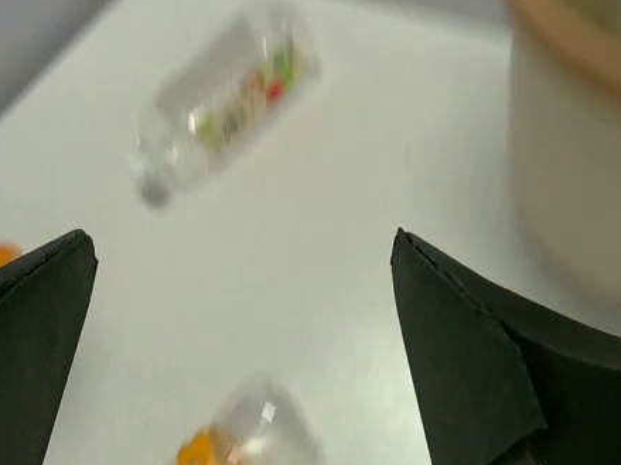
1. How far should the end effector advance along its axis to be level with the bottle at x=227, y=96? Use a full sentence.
Along where the gripper points, the separation between its tips and the bottle at x=227, y=96 is 317 mm.
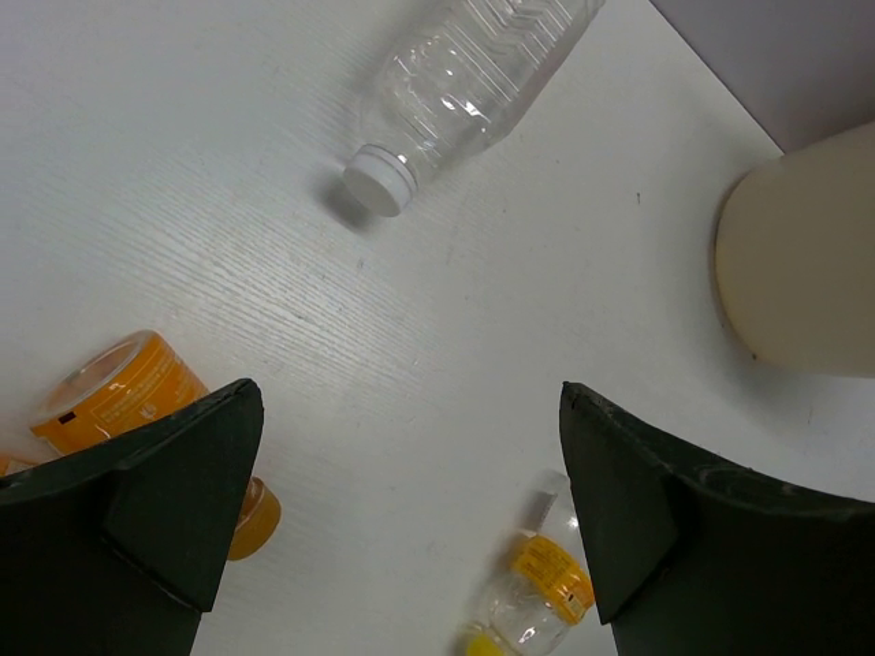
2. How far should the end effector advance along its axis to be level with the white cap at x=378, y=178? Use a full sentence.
Along where the gripper points, the separation between its tips and the white cap at x=378, y=178 is 165 mm.
